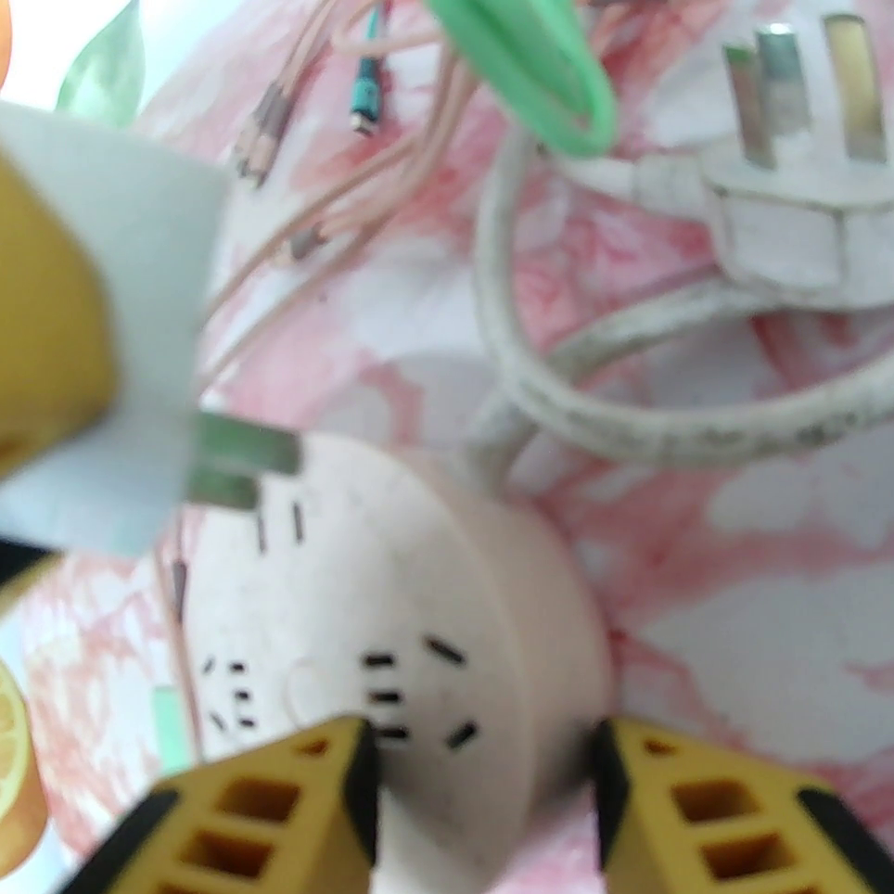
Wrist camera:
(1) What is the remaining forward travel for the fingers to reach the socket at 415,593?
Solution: ~16 mm
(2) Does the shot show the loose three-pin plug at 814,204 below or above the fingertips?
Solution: above
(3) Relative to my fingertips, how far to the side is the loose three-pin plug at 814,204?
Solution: right 35 mm
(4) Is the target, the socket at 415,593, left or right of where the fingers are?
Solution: left
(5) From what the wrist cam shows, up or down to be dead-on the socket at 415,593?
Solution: up
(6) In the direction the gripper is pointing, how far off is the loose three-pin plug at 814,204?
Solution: ~9 mm
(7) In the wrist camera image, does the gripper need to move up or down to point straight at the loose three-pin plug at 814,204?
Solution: up
